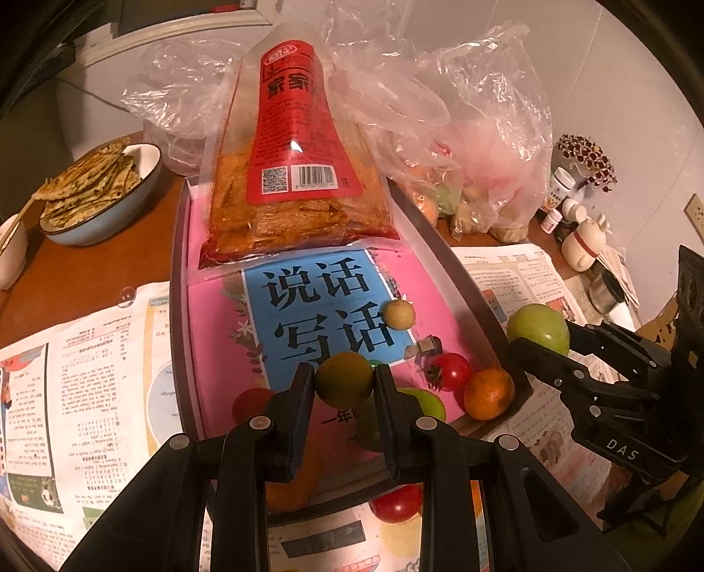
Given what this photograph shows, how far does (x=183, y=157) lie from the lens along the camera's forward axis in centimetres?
26.5

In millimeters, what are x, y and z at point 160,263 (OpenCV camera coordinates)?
(-174, -35, 209)

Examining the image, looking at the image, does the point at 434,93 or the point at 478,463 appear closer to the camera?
the point at 478,463

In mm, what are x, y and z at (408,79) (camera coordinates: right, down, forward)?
(57, -208, 187)

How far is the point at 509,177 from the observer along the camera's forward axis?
23.9 centimetres

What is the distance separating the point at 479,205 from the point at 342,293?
218mm

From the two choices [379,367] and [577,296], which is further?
[577,296]

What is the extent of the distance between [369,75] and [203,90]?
0.664 feet

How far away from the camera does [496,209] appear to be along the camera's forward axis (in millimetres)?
285

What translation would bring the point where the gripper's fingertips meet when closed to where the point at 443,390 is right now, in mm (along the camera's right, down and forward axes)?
(68, 28, 44)

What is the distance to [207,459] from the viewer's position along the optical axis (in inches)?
2.49

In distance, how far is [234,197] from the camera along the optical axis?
197mm

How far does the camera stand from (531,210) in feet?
0.89

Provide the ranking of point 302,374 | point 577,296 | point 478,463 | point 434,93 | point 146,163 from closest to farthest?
point 478,463 < point 302,374 < point 434,93 < point 146,163 < point 577,296

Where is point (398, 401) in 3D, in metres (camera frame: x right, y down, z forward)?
(0.019, 0.036, 0.091)

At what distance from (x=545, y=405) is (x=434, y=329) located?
147 millimetres

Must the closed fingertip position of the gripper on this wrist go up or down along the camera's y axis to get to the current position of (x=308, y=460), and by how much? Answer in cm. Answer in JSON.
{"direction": "down", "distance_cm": 4.2}

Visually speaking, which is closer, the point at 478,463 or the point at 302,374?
the point at 478,463

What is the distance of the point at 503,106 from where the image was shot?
19.2 cm

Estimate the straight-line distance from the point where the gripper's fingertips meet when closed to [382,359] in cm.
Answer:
6.6

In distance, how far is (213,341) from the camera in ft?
0.56

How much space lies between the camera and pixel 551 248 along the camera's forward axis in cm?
37.5

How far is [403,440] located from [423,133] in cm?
24.9

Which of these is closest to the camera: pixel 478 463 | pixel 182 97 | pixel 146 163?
pixel 478 463

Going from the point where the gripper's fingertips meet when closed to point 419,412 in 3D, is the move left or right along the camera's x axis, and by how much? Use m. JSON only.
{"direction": "right", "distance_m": 0.025}

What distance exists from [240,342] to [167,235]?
0.510 feet

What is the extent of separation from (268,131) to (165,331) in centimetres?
18.0
